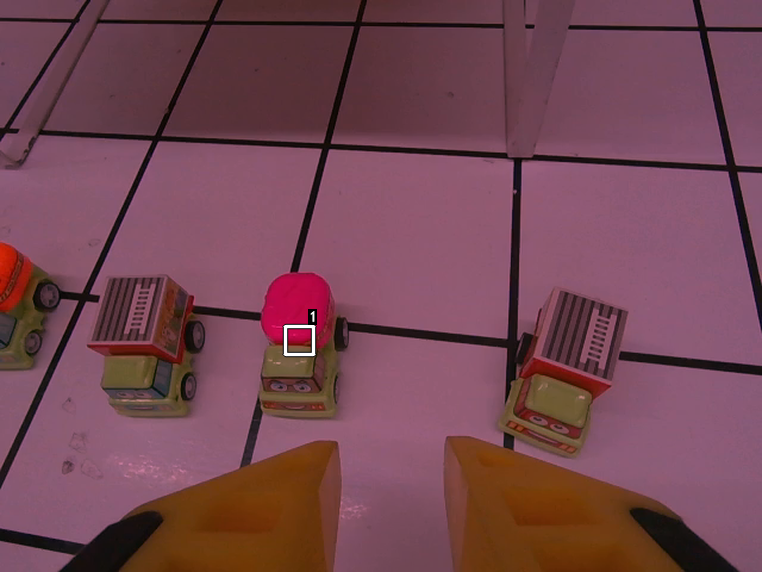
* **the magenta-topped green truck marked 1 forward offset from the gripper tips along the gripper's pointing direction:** 7.7 cm
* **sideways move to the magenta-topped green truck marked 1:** left by 3.2 cm
